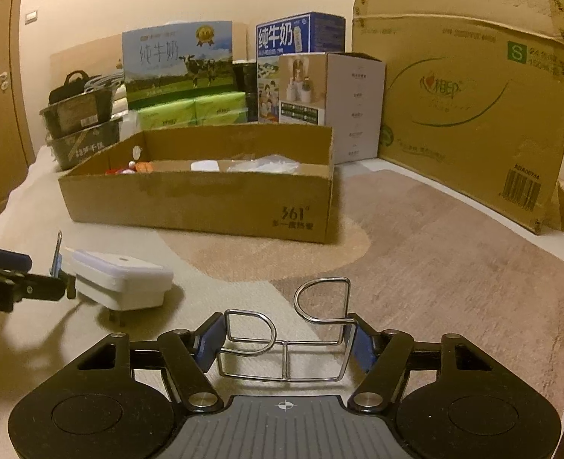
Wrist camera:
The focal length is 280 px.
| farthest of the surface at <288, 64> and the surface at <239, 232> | the surface at <288, 64> |
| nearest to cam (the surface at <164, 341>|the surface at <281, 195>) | the surface at <164, 341> |
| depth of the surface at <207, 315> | 0.185 m |
